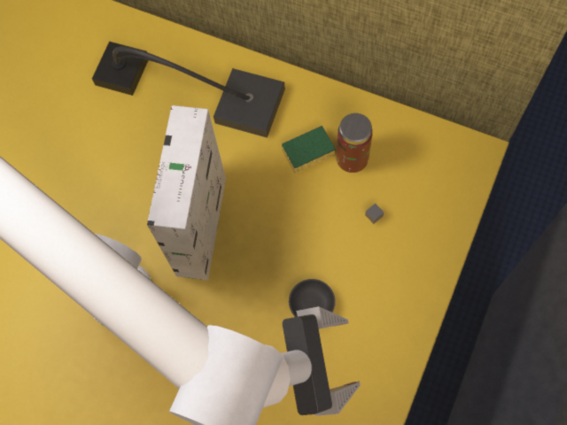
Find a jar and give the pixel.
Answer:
(353,142)

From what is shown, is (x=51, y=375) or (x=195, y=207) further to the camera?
(x=51, y=375)

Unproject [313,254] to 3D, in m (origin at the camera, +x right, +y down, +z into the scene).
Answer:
(0.054, 0.077, 1.441)

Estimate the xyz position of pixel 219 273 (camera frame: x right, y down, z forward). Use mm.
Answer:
(-117, 111, 1434)

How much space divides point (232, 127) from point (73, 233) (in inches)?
27.81

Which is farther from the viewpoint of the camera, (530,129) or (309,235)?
(530,129)

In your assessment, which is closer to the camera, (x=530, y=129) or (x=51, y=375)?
(x=51, y=375)

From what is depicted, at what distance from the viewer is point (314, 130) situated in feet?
4.921

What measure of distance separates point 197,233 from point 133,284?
41.9 cm

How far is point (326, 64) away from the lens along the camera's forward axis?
1742 mm

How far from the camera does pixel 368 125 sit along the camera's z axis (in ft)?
4.534

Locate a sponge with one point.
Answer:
(308,149)

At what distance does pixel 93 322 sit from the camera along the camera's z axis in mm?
1409

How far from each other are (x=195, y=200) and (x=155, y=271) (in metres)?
0.265

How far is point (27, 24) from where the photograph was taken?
1.646 meters

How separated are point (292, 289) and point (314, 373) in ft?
1.400

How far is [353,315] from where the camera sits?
1.397m

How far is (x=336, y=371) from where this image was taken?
53.64 inches

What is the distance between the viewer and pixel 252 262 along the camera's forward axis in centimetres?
143.9
